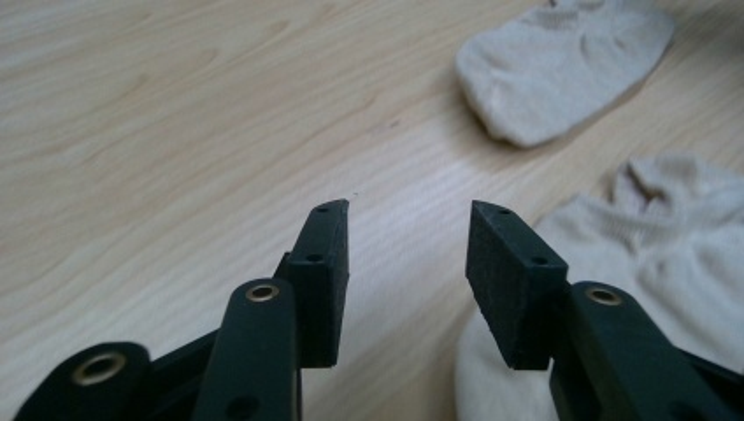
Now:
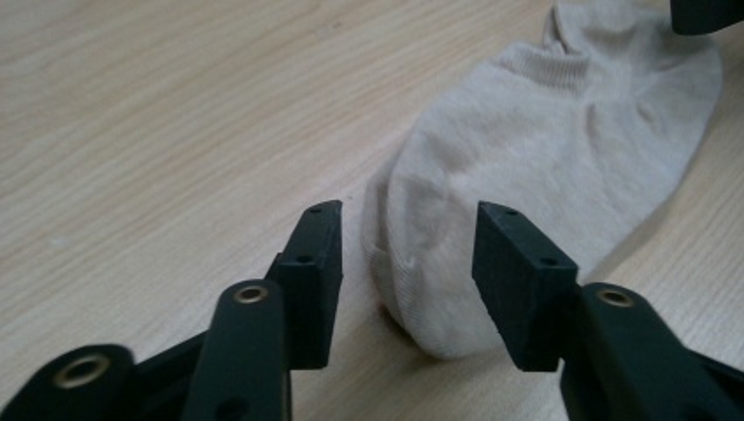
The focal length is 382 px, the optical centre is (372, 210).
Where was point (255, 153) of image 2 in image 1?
hidden
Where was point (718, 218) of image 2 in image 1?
out of view
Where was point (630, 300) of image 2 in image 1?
on the gripper
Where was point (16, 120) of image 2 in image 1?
[60, 221]
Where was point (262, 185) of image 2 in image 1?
hidden
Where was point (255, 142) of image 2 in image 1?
hidden
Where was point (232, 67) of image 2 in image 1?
[287, 169]
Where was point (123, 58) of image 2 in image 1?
[172, 151]
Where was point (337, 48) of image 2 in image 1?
[397, 152]
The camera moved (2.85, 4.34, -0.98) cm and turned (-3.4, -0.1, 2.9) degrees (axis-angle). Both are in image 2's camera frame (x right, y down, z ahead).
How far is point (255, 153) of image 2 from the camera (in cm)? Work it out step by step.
Same point in image 1: hidden, so can't triangulate
Depth by eye ≈ 16.3 cm
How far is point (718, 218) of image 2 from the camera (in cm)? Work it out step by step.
Same point in image 1: out of view, so can't triangulate
Depth by eye ≈ 14.3 cm
